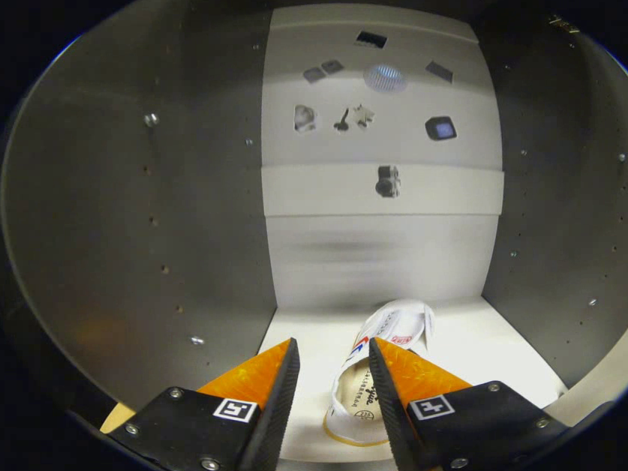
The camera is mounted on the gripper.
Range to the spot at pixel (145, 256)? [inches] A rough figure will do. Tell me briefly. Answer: About 4 in from the camera.
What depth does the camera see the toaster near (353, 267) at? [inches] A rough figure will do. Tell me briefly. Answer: I can't spot any toaster.
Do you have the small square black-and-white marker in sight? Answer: yep
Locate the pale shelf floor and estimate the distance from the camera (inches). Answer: (494, 350), 7 in
